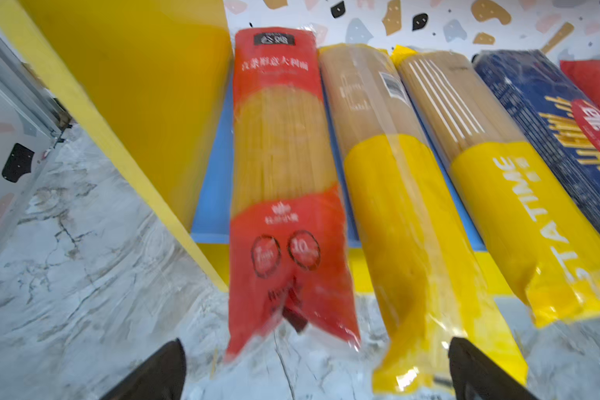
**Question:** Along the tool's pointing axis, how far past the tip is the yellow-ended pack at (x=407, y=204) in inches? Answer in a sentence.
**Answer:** To be level with the yellow-ended pack at (x=407, y=204), the gripper must still advance 3.4 inches.

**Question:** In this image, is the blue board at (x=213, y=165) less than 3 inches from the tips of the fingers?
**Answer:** nope

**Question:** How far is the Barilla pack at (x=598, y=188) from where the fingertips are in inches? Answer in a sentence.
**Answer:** The Euclidean distance from the gripper fingertips to the Barilla pack at (x=598, y=188) is 9.5 inches.

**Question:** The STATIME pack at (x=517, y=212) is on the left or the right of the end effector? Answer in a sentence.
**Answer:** To line up with the STATIME pack at (x=517, y=212), the gripper must shift right.

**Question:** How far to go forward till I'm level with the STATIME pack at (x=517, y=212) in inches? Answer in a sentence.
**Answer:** The along-axis distance from the fingertips to the STATIME pack at (x=517, y=212) works out to 3.7 inches.

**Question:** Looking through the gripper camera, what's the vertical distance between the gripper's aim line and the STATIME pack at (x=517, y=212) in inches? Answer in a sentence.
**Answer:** Viewed through the wrist-mounted camera, the STATIME pack at (x=517, y=212) is displaced vertically from the gripper's boresight by 0.2 inches up.

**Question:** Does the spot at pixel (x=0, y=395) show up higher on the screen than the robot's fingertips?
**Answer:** Nope.

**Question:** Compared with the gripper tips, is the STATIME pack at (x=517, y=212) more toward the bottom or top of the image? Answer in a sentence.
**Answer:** The STATIME pack at (x=517, y=212) is nearer the top of the image than the gripper tips.

